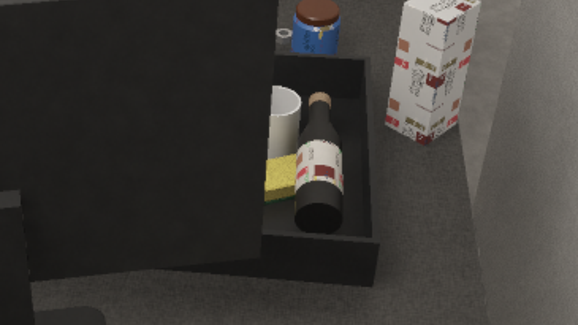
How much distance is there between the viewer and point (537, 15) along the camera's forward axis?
7.097 feet

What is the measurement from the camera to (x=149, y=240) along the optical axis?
114.0 centimetres

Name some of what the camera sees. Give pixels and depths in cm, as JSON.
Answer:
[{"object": "jar", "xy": [315, 27], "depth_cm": 169.0}, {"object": "box", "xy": [431, 62], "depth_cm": 152.7}]

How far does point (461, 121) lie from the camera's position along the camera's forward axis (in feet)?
9.62

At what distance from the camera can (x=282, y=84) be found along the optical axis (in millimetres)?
1669

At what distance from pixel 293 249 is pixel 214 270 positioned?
10.6 cm

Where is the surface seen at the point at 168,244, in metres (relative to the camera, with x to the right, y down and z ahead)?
(-0.126, 0.087, 1.151)

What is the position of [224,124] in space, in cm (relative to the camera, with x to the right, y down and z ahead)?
(-6.3, -3.7, 106.6)

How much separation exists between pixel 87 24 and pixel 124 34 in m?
0.04

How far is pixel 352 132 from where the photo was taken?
1618mm

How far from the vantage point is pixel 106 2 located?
0.95 metres

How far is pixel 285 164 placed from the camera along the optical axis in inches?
59.31

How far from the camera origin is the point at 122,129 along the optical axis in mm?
1040
